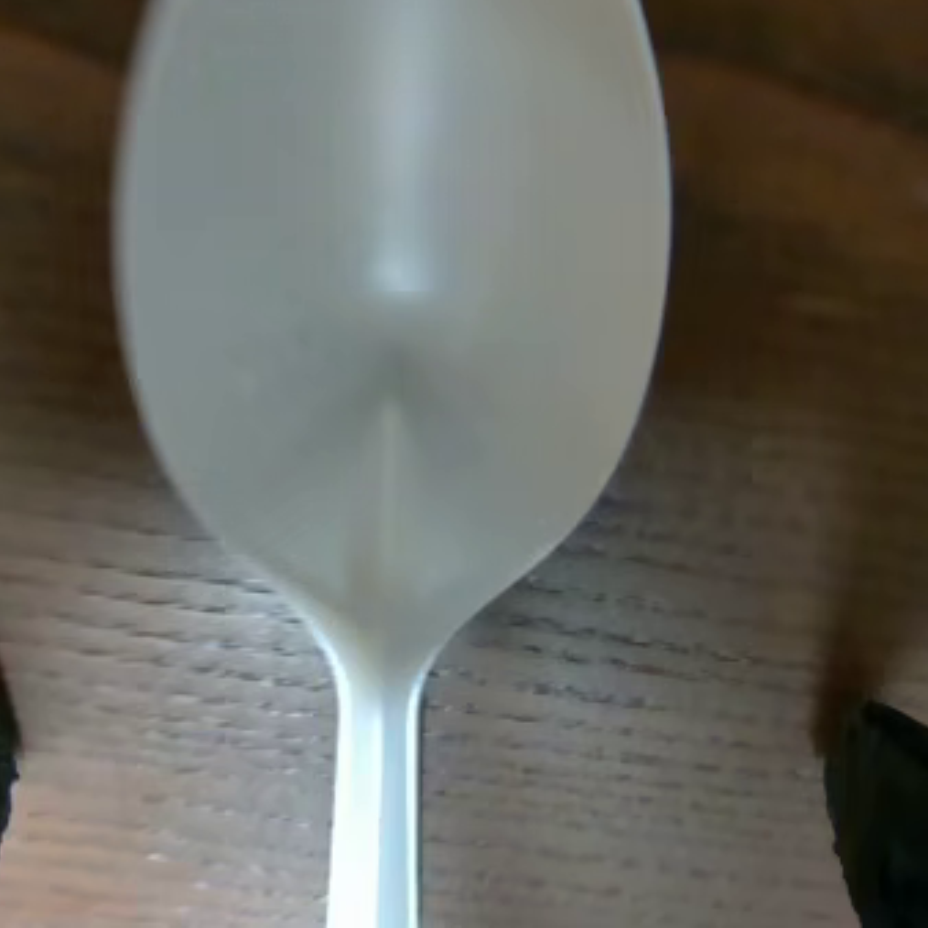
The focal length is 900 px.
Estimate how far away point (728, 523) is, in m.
0.09
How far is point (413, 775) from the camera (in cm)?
10.0
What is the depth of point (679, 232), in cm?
7.1
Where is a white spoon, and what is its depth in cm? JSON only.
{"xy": [391, 223], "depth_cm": 6.8}
